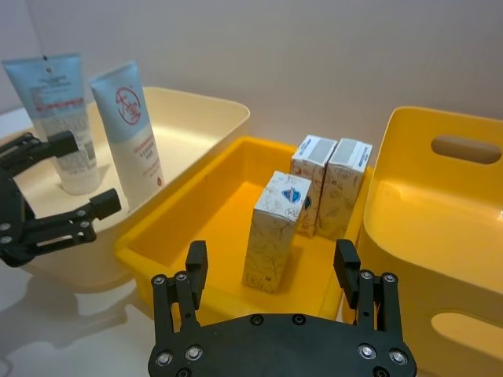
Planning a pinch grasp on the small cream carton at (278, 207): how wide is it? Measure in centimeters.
approx. 3.5 cm
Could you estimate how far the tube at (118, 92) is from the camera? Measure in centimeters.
approx. 30.5 cm
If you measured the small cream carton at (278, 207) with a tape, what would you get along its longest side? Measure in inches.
approx. 4.4 in
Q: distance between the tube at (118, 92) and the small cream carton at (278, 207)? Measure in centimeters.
approx. 19.9 cm
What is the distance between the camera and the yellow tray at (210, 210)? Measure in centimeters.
approx. 37.4 cm
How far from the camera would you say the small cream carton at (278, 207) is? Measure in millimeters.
approx. 246 mm
